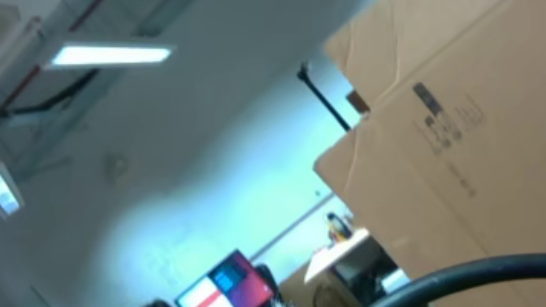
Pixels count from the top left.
> Checking: how far is the point at (219, 80) from my camera right now?
3.69 metres
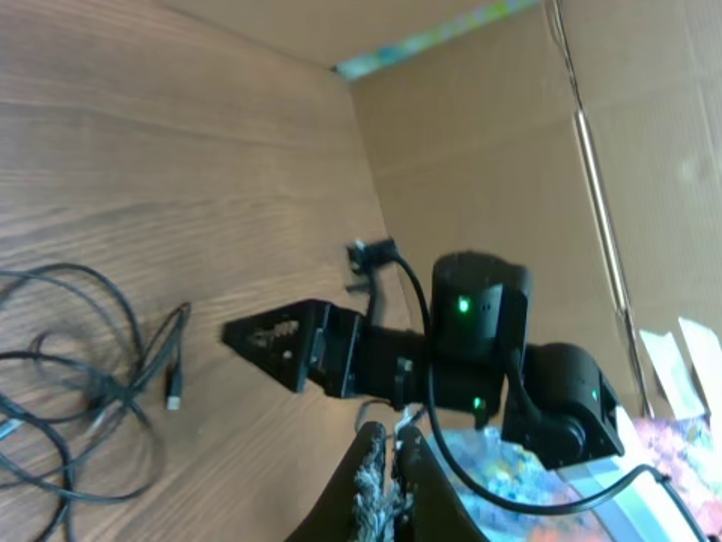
> Checking: how far is the point at (394, 119) from my camera right now?
1.02 metres
